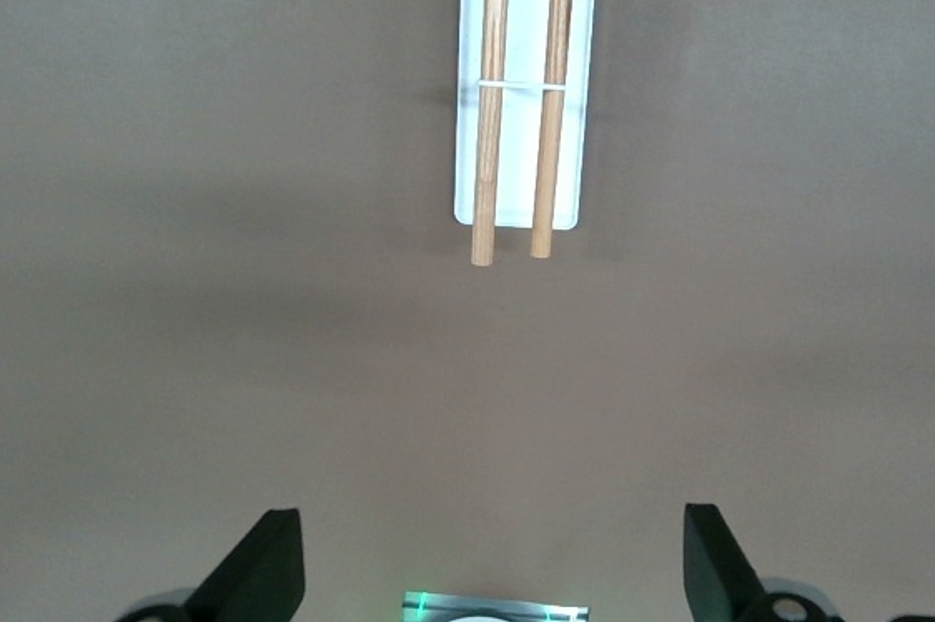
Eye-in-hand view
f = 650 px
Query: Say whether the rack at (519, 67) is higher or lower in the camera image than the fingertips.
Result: higher
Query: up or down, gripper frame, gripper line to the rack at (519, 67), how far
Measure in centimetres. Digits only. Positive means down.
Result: -19.5
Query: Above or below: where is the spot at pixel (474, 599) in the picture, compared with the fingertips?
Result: below
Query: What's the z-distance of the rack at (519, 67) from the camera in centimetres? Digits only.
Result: 51.0
